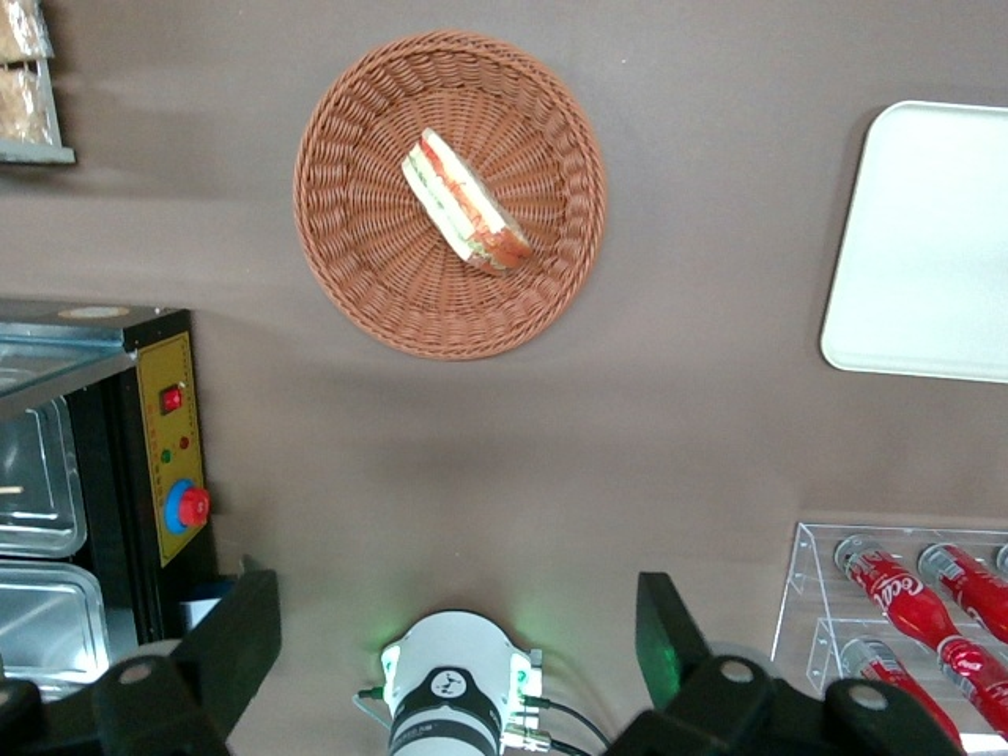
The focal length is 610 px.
If the length of the sandwich is found by multiplying the length of the round reddish-brown wicker basket at (364,268) by some factor, would a factor smaller than 1 be wrong?
1) yes
2) no
2) no
Which of the red button at (194,506) or the sandwich does not have the other one to its right, from the camera's view?
1) the red button
2) the sandwich
2) the sandwich
Which half of the frame is the better place to drop a tool that must not touch the part of the flat cream tray at (930,237), right or left?
1) left
2) right
1) left
Would the sandwich slide through a gap that the round reddish-brown wicker basket at (364,268) only barely fits through?
1) yes
2) no
1) yes
Which half, top or bottom, does the flat cream tray at (930,237) occupy after the frame is given a three-quarter turn anticlockwise?
1) top
2) bottom
2) bottom
Should the operator aim the camera further left or right to frame the red button at (194,506) in the middle?
1) right
2) left
2) left
